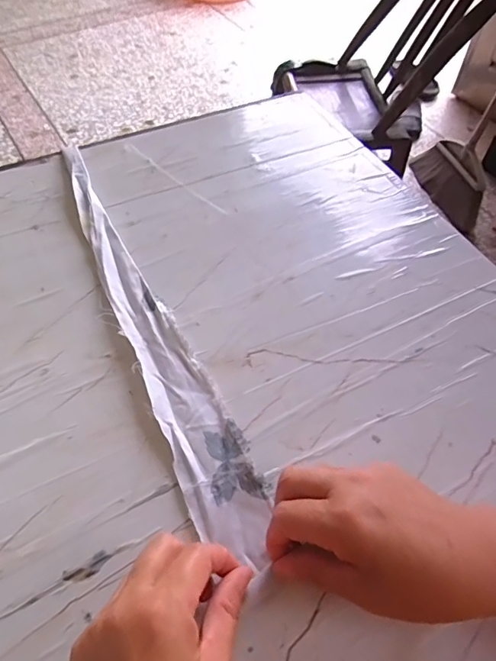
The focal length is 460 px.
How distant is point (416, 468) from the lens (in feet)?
1.097

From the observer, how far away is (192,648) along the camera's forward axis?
0.725 ft

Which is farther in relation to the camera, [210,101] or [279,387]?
[210,101]

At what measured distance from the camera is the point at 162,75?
1.880 metres

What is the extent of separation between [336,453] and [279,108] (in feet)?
1.511

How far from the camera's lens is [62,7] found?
7.387ft

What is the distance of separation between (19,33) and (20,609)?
249.2 cm

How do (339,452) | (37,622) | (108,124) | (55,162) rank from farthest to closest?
(108,124)
(55,162)
(339,452)
(37,622)

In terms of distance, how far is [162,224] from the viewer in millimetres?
464

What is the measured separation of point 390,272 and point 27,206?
0.367 metres

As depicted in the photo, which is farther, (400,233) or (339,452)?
(400,233)

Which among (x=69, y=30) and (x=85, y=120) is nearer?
(x=85, y=120)

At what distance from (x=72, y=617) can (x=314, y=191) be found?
430 millimetres

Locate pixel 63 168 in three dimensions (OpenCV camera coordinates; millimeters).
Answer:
(-200, -176, 505)

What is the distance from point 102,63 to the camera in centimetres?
191.2

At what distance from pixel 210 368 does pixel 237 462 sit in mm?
81

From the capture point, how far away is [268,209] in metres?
0.481

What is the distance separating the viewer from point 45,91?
5.867 feet

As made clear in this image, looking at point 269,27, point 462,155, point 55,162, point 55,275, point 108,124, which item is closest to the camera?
point 55,275

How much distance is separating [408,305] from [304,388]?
0.130 metres

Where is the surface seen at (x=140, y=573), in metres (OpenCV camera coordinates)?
(-0.057, 0.130, 0.248)

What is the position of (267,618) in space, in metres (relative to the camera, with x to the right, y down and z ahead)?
(0.012, 0.171, 0.276)

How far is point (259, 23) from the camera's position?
210.1cm
